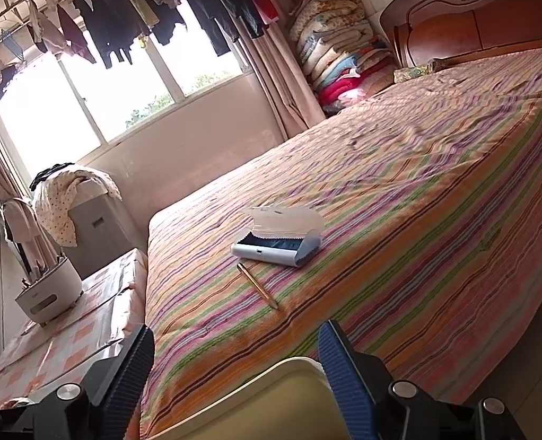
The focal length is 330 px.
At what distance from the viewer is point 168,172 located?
8.923 ft

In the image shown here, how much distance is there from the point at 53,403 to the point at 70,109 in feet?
9.840

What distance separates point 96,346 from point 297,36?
2872 millimetres

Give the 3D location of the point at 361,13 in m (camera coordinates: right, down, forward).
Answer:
(0.796, -1.722, 2.255)

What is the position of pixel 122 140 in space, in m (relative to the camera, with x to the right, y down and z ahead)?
(-1.249, -0.701, 2.537)

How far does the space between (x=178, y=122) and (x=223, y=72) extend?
0.643 metres

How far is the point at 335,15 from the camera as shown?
2188 millimetres

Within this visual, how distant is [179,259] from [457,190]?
1.804 ft

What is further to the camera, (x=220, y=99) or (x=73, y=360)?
(x=220, y=99)

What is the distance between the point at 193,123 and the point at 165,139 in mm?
288

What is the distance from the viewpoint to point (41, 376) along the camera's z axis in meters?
0.446

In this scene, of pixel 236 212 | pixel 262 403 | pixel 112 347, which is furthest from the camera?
pixel 236 212

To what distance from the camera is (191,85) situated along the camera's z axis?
2742mm

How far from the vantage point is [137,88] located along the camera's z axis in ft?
8.408

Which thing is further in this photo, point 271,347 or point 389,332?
point 389,332

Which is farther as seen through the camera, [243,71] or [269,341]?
[243,71]

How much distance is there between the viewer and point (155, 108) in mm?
2650

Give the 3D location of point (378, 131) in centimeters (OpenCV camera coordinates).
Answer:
(32.1, -26.5, 91.0)

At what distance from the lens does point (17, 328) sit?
108.9 cm

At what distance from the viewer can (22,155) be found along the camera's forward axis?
7.249ft

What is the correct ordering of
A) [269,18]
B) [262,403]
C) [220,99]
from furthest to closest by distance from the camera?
[220,99] → [269,18] → [262,403]

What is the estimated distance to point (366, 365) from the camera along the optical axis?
0.085 m

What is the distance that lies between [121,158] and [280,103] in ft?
4.820
